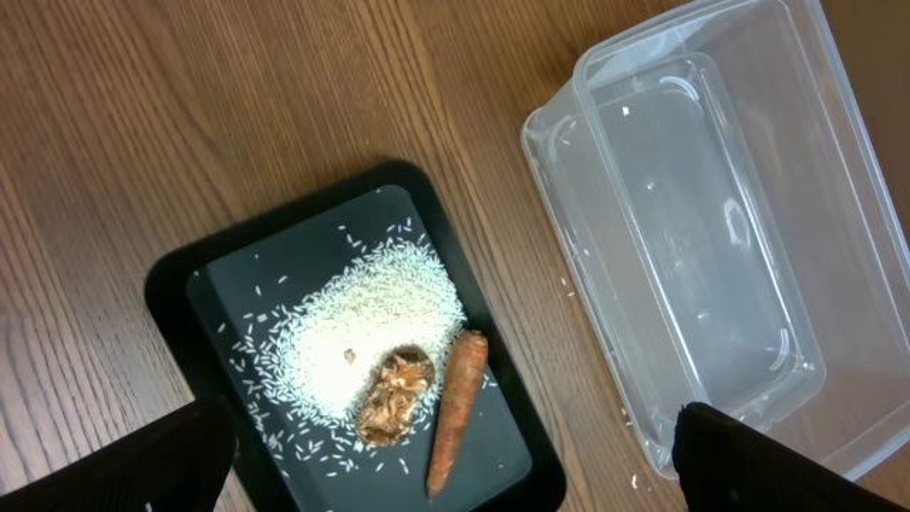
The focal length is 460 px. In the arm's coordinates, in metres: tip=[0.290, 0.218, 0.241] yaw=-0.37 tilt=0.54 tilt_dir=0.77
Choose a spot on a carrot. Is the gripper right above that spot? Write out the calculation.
Carrot: at (469, 350)
Going straight down, the gripper lands at: (373, 314)
Gap right in the picture ≈ 0.065 m
Gap up in the picture ≈ -0.025 m
Picture right, in the arm's axes = (cos(yaw), sin(yaw)) = (cos(-0.37), sin(-0.37)) = (0.932, -0.362)
Picture up, in the arm's axes = (-sin(yaw), cos(yaw)) = (0.362, 0.932)
Move = gap right * picture right + gap up * picture up = 0.065 * (0.932, -0.362) + (-0.025) * (0.362, 0.932) = (0.052, -0.047) m
Target = tip + move = (0.290, 0.218) + (0.052, -0.047) = (0.342, 0.171) m
Distance to move = sqrt(0.052^2 + (-0.047)^2) = 0.070 m
Lined up (within 0.02 m)? 0.070 >= 0.02, so no
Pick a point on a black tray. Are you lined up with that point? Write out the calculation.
Black tray: at (206, 276)
Going straight down, the gripper lands at: (373, 314)
Gap right in the picture ≈ -0.112 m
Gap up in the picture ≈ 0.025 m
Picture right, in the arm's axes = (cos(yaw), sin(yaw)) = (cos(-0.37), sin(-0.37)) = (0.932, -0.362)
Picture up, in the arm's axes = (-sin(yaw), cos(yaw)) = (0.362, 0.932)
Move = gap right * picture right + gap up * picture up = -0.112 * (0.932, -0.362) + 0.025 * (0.362, 0.932) = (-0.095, 0.064) m
Target = tip + move = (0.290, 0.218) + (-0.095, 0.064) = (0.195, 0.282) m
Distance to move = sqrt((-0.095)^2 + 0.064^2) = 0.115 m
Lined up (within 0.02 m)? 0.115 >= 0.02, so no
